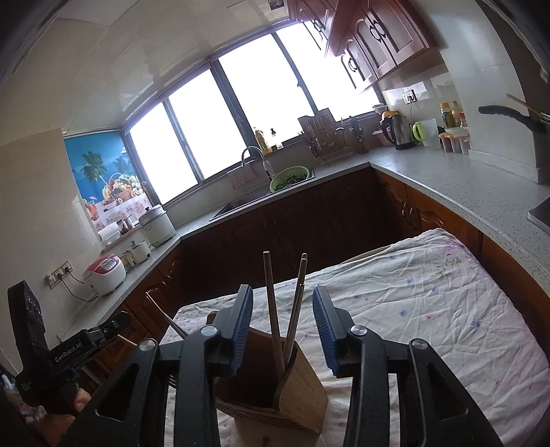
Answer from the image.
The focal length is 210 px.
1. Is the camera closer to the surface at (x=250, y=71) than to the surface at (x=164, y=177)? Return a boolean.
True
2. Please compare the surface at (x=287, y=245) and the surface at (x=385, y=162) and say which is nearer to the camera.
The surface at (x=385, y=162).
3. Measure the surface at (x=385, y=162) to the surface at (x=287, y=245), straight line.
81 centimeters.
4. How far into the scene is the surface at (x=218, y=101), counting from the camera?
170 centimeters.
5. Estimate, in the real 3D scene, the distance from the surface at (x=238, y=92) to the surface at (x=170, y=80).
80 centimeters.
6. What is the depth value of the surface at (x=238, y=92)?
165 centimeters.
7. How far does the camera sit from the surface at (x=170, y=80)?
153 centimeters.
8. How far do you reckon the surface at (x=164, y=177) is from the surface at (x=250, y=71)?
147 centimeters.
